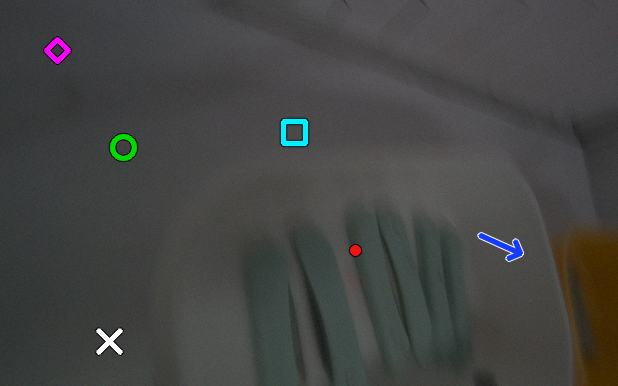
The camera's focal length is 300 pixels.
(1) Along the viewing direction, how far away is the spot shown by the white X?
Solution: That's 121 mm.
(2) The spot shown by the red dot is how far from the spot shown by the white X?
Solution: About 130 mm.
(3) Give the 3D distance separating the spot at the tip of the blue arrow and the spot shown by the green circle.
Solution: About 268 mm, straight-line.
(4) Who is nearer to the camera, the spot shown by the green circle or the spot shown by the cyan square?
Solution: Pretty sure it's the spot shown by the green circle.
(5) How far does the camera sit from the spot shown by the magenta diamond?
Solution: Somewhere near 142 mm.
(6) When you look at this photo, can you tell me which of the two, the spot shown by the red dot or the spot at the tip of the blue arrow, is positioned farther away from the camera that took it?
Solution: I'd go with the spot at the tip of the blue arrow.
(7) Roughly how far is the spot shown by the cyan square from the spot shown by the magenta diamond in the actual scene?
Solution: I get 117 mm.
